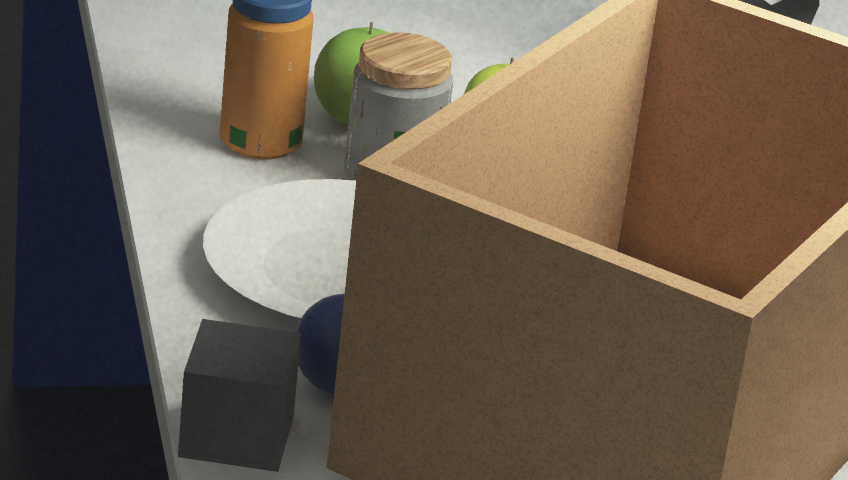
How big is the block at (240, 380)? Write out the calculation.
Real size ≈ 9.0 cm
Opposite edges: (228, 464), (248, 325)
Size in pixels = √((248 − 228)² + (464 − 325)²) = 140 px
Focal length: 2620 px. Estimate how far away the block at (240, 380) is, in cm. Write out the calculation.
Distance from the camera = focal length × real size ÷ size in pixels = 2620 × 9.0 ÷ 140 = 168.4 cm
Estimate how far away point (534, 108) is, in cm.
170.9
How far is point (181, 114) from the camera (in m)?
2.052
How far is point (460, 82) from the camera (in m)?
2.152
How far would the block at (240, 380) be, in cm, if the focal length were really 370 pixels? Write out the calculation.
Distance from the camera = focal length × real size ÷ size in pixels = 370 × 9.0 ÷ 140 = 23.8 cm
